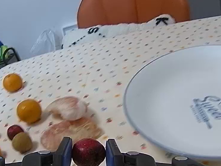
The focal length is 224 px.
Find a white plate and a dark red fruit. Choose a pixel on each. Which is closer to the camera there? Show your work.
White plate: at (155, 128), depth ≈ 23.3 cm
Dark red fruit: at (88, 154), depth ≈ 12.3 cm
Comparison: 12.3 < 23.3
Closer to the camera: dark red fruit
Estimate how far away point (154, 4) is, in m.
0.761
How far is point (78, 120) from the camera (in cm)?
27.2
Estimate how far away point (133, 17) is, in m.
0.856
